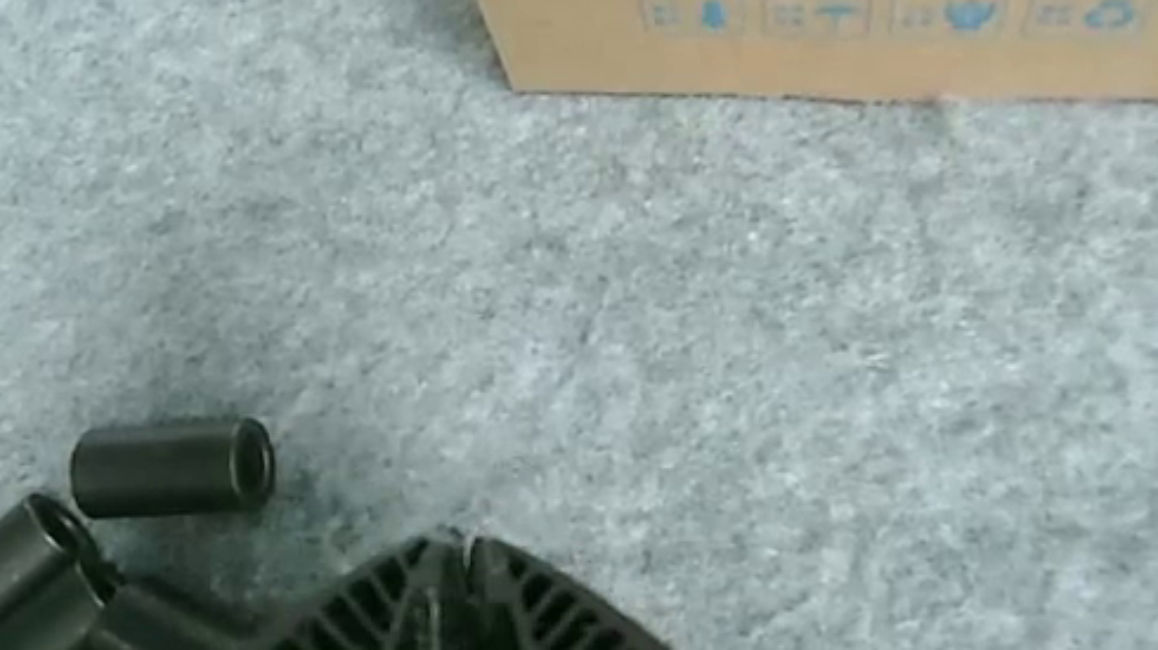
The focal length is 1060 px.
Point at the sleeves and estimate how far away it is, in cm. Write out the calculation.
Position in the image: (176, 466)
Opposite edges: (69, 474), (274, 461)
Apparent span = √((274 − 69)² + (474 − 461)²) = 205 px
Actual span ≈ 3.8 cm
Distance from the camera = focal length × actual span / apparent span = 1060 × 3.8 / 205 = 19.6 cm
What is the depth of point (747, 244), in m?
0.206
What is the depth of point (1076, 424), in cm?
17.9
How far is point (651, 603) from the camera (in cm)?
18.2
